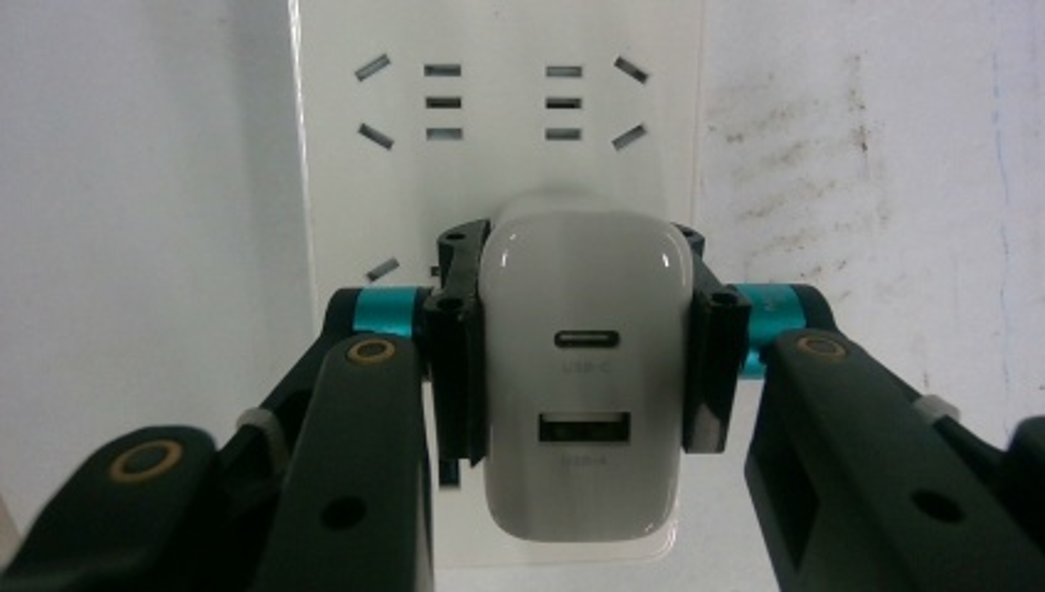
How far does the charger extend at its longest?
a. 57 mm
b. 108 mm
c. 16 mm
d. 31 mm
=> a
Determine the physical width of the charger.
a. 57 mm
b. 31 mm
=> b
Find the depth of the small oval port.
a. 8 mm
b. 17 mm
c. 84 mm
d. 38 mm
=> c
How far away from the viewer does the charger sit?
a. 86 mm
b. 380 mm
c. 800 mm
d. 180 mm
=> a
